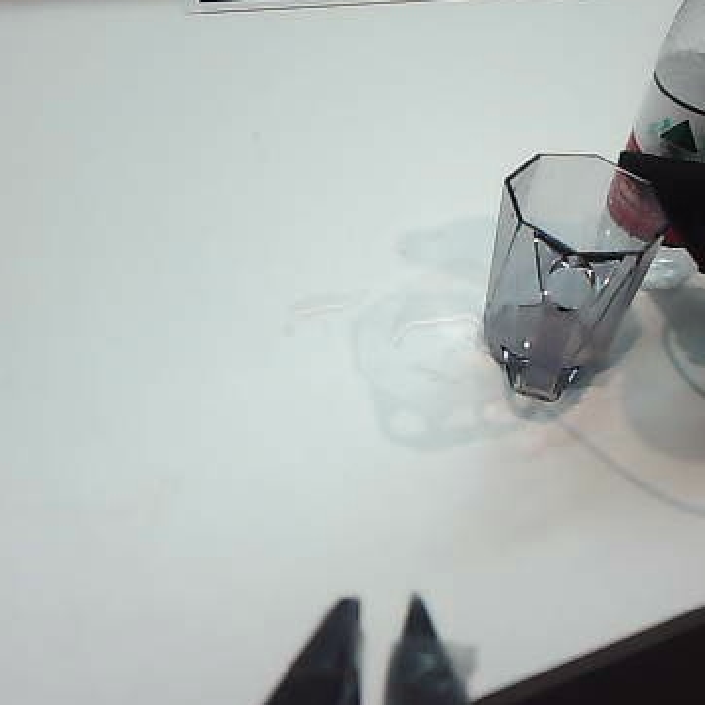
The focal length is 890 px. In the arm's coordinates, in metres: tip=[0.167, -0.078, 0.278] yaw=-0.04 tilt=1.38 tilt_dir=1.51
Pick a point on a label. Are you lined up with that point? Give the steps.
Label: pixel (692, 136)
Spot straight below the gripper: below the image
Offset right in the image ≈ 0.138 m
Offset up in the image ≈ 0.357 m
Image right, in the arm's axes = (cos(yaw), sin(yaw)) = (cos(-0.04), sin(-0.04)) = (0.999, -0.040)
Image up, in the arm's axes = (-sin(yaw), cos(yaw)) = (0.040, 0.999)
Move = offset right * image right + offset up * image up = 0.138 * (0.999, -0.040) + 0.357 * (0.040, 0.999) = (0.152, 0.351) m
Target = tip + move = (0.167, -0.078) + (0.152, 0.351) = (0.319, 0.273) m
Length of the move = sqrt(0.152^2 + 0.351^2) = 0.382 m
Lined up (within 0.02 m)? 0.382 >= 0.02, so no
